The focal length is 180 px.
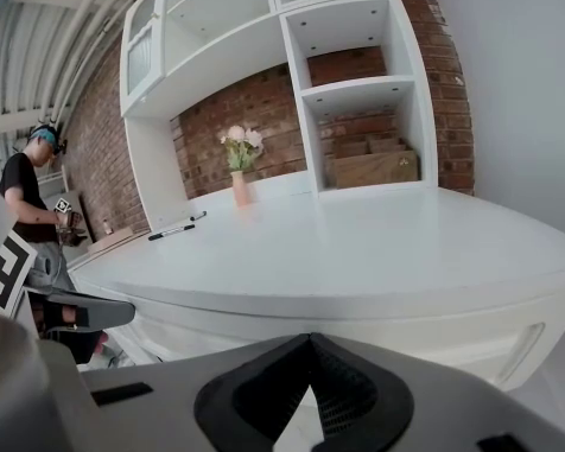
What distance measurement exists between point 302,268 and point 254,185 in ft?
2.15

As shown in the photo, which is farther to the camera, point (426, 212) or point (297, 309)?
point (426, 212)

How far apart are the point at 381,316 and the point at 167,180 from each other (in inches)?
38.62

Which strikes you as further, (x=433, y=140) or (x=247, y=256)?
(x=433, y=140)

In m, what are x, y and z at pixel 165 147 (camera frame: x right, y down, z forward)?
(-0.577, -0.388, 0.798)

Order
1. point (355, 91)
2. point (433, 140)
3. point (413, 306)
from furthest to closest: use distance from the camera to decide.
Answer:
point (355, 91) > point (433, 140) > point (413, 306)

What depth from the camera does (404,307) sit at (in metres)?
0.08

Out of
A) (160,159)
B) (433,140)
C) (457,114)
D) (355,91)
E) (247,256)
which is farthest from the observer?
(160,159)

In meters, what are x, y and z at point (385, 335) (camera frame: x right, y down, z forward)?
(0.062, 0.067, 0.086)

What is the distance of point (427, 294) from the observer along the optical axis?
0.08m

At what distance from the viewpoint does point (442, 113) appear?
462 mm

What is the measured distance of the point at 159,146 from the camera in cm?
76.4

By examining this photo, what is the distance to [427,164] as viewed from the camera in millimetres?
313

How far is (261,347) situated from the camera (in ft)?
0.27

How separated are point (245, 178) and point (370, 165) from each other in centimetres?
59.4

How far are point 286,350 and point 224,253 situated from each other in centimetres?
12.3

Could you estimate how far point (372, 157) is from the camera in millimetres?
364

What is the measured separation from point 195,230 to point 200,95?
665mm

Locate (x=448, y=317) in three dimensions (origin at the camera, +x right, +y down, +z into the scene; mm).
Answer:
(98, 54, 72)

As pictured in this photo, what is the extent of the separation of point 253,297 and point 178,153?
1086mm

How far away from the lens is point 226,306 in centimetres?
12.0

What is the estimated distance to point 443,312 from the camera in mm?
73

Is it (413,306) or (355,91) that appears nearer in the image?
(413,306)
